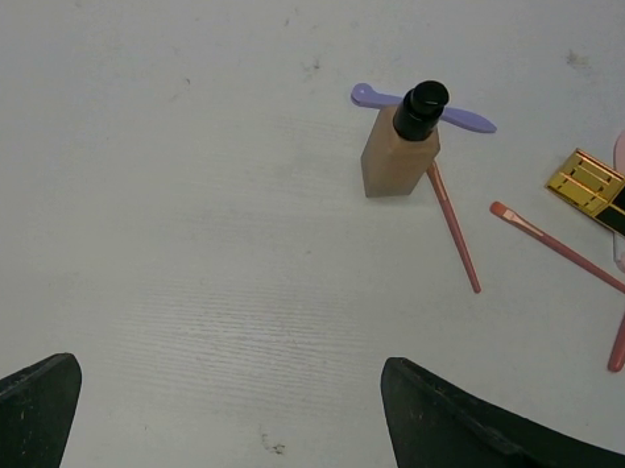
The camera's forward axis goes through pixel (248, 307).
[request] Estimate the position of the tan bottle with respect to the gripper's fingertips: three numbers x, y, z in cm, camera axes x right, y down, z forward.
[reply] (9.3, -10.8, 14.1)
